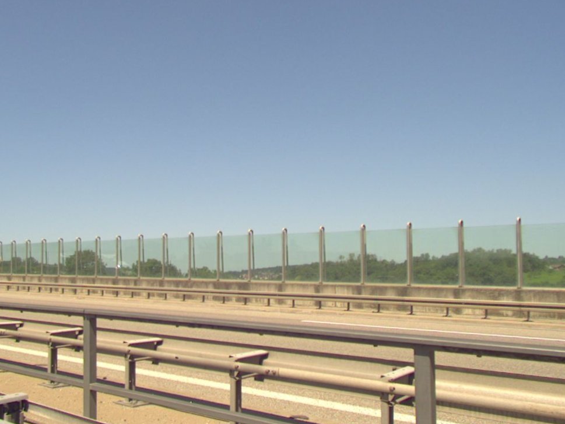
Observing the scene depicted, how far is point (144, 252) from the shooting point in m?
33.3

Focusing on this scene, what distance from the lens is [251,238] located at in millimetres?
28721

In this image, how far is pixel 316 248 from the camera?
26.7m

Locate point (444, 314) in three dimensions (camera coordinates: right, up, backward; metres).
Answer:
(6.09, -3.86, -23.28)

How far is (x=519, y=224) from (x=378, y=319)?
593 cm

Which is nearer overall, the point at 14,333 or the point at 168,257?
the point at 14,333

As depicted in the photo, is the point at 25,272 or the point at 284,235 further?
the point at 25,272

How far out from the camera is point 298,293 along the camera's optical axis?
26815 millimetres

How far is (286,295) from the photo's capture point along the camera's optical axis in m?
25.8

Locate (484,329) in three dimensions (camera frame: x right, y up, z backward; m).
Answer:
(6.16, -3.57, -18.99)

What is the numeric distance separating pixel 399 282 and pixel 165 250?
44.5 ft

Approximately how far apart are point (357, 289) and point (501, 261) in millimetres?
5651

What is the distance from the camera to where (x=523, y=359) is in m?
11.5

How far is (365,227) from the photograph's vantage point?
25592mm

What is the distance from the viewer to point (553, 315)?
70.0ft

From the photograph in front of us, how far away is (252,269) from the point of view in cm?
2881

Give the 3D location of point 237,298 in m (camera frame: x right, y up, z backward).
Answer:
(-2.16, -3.95, -27.30)

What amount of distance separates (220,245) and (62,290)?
12.1 meters

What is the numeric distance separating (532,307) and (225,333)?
37.5ft

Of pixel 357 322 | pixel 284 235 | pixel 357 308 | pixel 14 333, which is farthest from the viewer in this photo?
pixel 284 235

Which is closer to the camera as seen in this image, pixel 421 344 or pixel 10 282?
pixel 421 344

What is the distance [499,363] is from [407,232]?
46.7ft

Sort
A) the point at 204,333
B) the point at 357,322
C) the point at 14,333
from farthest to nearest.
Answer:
1. the point at 357,322
2. the point at 204,333
3. the point at 14,333
